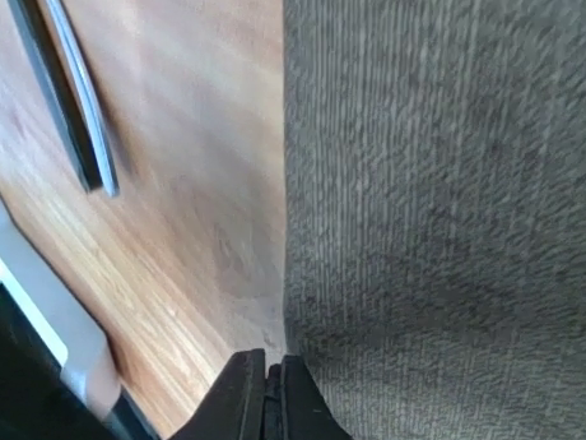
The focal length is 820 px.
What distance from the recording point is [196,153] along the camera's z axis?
216 mm

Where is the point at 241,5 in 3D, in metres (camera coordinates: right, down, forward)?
(-0.011, -0.043, 0.168)

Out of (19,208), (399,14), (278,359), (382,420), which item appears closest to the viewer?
(399,14)

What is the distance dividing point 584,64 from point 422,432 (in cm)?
8.9

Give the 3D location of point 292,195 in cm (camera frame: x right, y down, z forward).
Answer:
(0.0, -0.5, 17.4)

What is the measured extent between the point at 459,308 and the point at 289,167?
0.163 feet

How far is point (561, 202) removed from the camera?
0.113m

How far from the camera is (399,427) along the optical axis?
173 mm

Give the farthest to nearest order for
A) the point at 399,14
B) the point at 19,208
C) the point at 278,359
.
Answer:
1. the point at 19,208
2. the point at 278,359
3. the point at 399,14

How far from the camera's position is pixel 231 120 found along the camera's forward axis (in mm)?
192

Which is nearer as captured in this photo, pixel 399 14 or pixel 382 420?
pixel 399 14

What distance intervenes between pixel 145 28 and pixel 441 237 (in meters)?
0.111

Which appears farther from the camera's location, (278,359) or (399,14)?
(278,359)

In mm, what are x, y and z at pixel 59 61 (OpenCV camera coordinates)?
(-81, -54, 285)

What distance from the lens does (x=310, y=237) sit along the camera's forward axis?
173 mm

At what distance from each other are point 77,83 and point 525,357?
0.197 metres

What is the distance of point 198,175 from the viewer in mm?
221

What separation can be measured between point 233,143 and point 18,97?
0.196 meters

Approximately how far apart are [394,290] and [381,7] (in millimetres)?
52

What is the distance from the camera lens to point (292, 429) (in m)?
0.102

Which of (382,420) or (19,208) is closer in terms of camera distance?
(382,420)

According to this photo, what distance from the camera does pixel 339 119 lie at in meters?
0.149

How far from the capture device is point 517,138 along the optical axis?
11.5 centimetres
